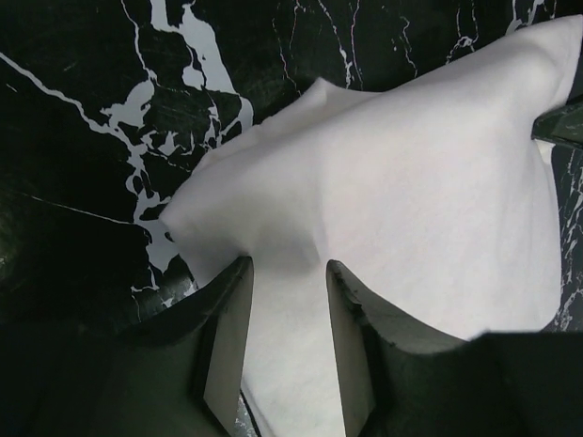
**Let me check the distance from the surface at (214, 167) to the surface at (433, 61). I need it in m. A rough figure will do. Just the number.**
0.13

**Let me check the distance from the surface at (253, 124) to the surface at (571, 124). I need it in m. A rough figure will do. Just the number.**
0.21

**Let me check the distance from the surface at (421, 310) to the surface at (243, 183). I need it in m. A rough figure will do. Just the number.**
0.15

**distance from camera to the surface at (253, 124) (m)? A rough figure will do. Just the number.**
0.15

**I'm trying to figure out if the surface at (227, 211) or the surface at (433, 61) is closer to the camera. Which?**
surface at (227, 211)

